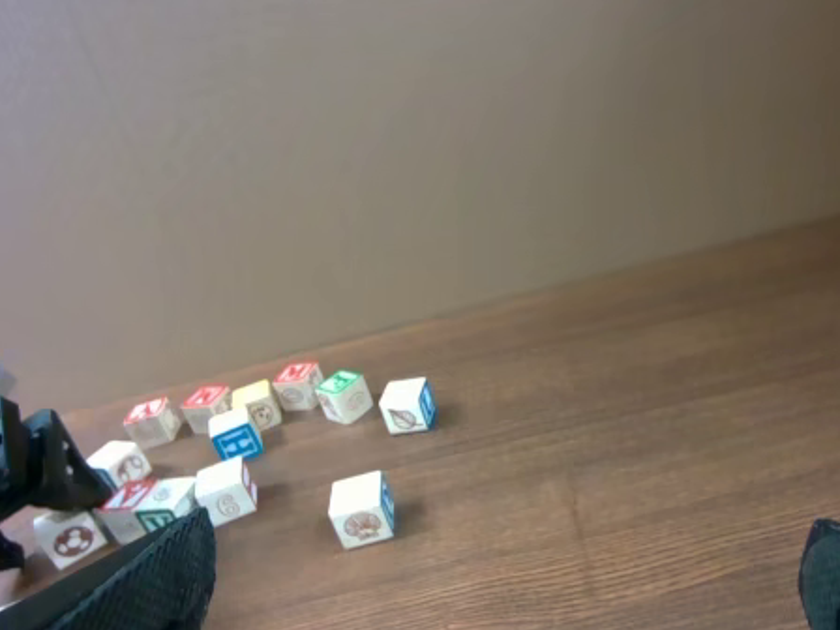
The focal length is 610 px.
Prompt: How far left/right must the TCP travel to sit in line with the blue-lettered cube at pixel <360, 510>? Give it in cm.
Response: Left: 8.5 cm

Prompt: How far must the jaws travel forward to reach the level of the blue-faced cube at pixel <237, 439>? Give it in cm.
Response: 31.2 cm

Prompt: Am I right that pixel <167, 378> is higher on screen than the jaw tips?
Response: Yes

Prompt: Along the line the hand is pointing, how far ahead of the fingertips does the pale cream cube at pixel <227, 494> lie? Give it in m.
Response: 0.241 m

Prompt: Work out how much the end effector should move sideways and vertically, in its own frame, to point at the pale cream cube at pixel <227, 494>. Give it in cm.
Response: Left: 18.5 cm, down: 19.4 cm

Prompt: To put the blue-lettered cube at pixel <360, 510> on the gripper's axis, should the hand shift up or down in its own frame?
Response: Down

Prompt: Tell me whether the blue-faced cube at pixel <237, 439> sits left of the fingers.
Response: Yes

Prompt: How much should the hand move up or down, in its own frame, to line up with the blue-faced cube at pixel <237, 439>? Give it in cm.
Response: Down: 20.1 cm

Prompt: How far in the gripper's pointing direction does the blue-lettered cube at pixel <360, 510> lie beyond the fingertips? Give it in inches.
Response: 7.8 in

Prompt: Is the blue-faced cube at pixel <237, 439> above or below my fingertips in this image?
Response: Above

